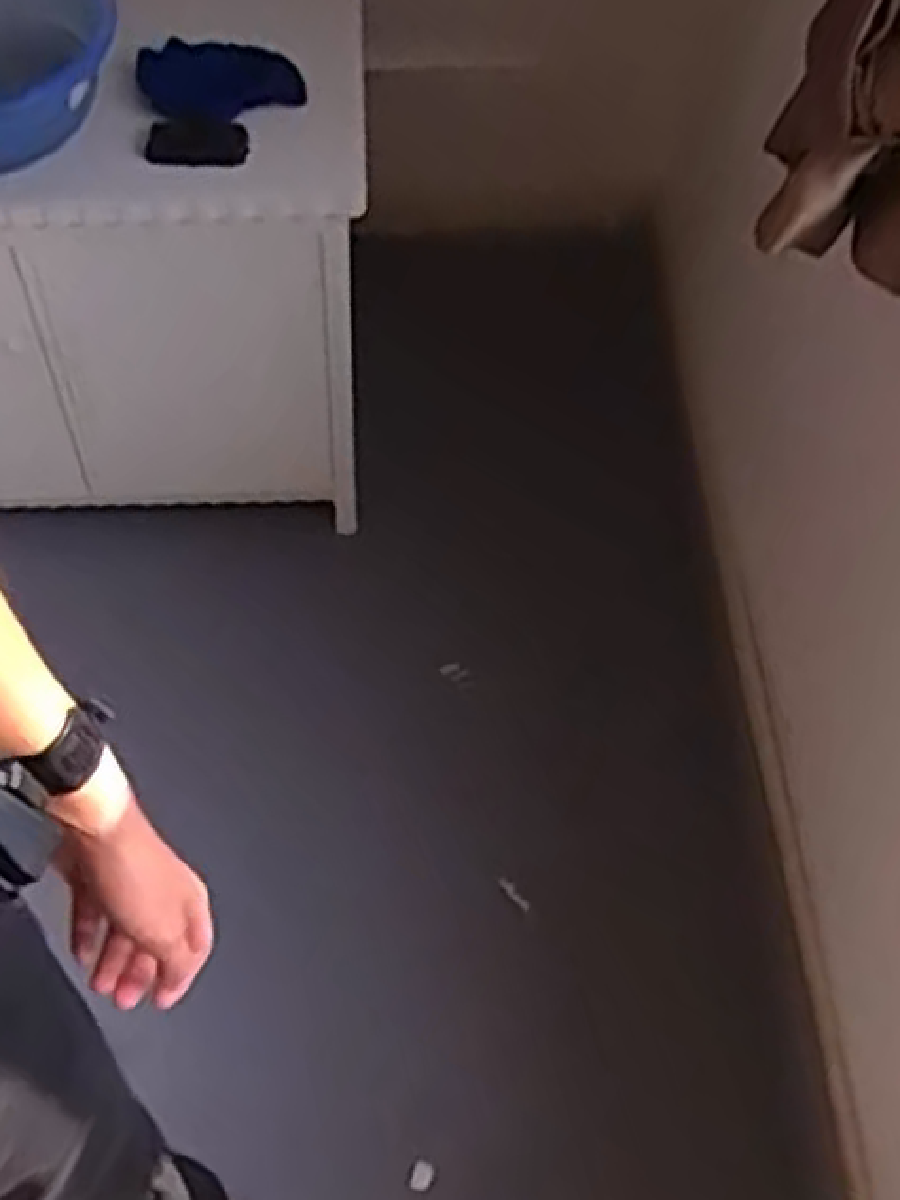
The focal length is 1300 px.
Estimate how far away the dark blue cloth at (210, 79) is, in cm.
145.3
